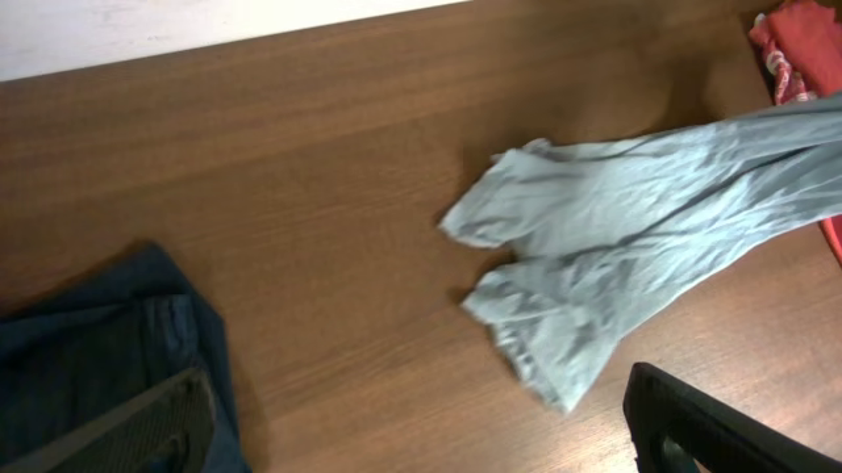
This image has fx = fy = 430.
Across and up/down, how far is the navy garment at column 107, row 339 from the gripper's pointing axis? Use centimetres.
28.4 cm left, 17.9 cm down
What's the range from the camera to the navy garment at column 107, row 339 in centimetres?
38.1 cm
